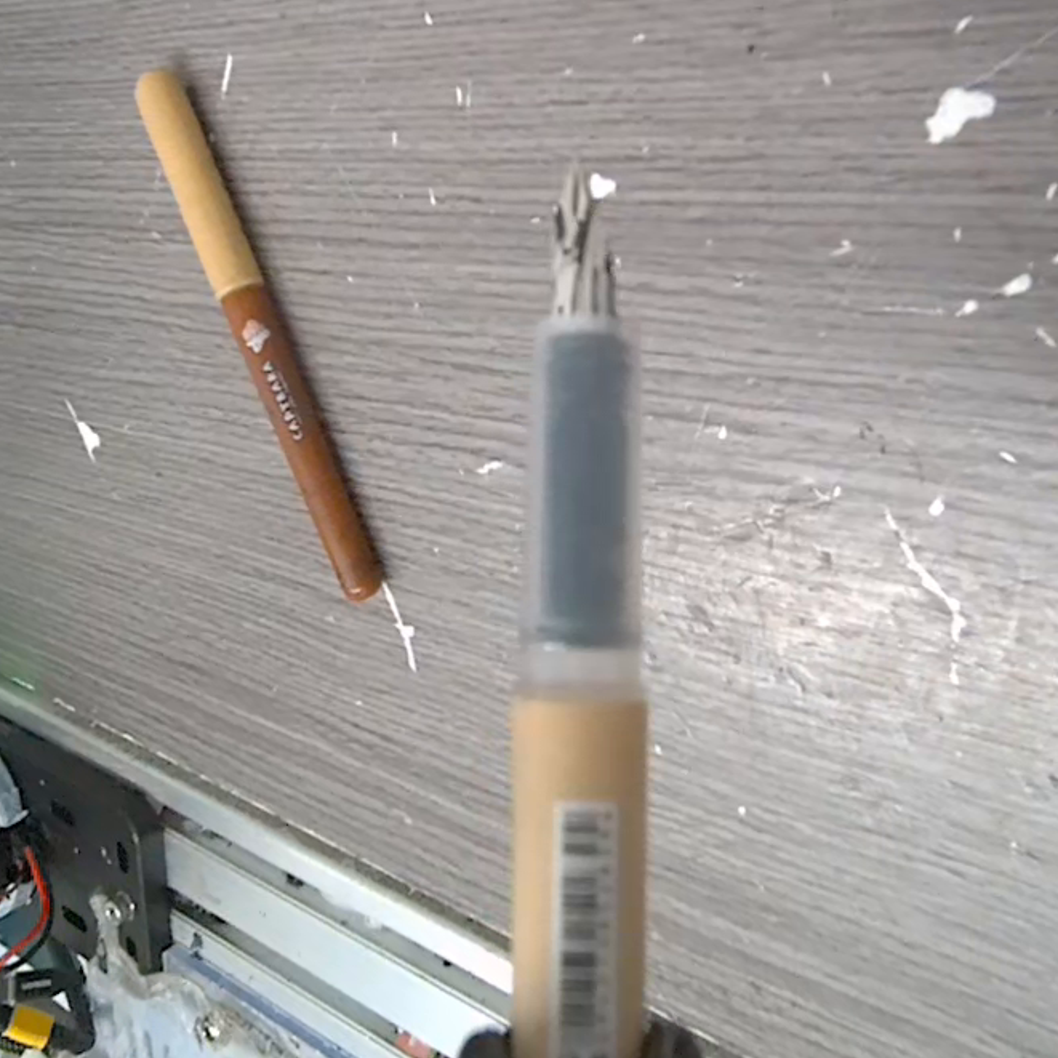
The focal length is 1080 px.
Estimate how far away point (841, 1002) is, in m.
0.227
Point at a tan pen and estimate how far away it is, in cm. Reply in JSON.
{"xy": [167, 109], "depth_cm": 27.4}
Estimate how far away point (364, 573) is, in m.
0.275
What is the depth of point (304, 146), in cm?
26.4
